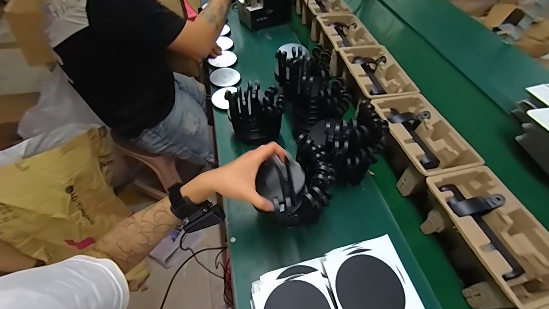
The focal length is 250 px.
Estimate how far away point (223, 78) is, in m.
0.812
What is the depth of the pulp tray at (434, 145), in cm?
59.2
